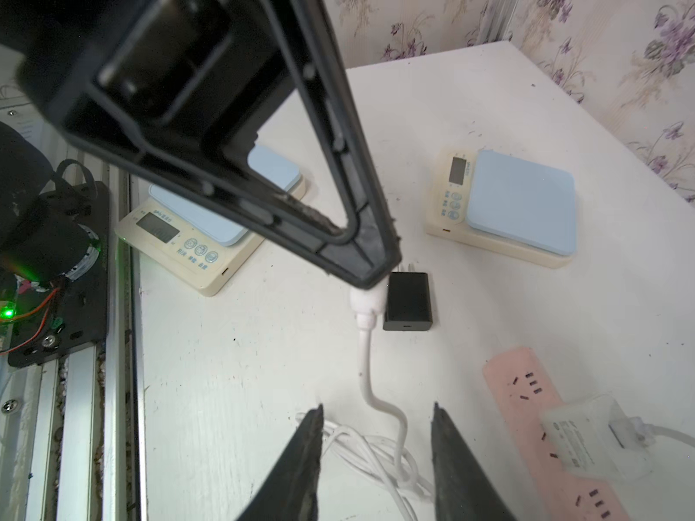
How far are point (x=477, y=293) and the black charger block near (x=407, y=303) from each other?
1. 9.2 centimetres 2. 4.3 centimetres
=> 1
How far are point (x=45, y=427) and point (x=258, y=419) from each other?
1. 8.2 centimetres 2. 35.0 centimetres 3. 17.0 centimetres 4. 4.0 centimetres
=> 3
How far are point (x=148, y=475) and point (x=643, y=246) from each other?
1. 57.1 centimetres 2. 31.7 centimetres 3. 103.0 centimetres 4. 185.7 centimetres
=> 1
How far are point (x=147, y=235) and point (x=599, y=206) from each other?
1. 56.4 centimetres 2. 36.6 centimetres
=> 1
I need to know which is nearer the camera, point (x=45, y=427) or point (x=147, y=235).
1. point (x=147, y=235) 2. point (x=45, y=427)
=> 2
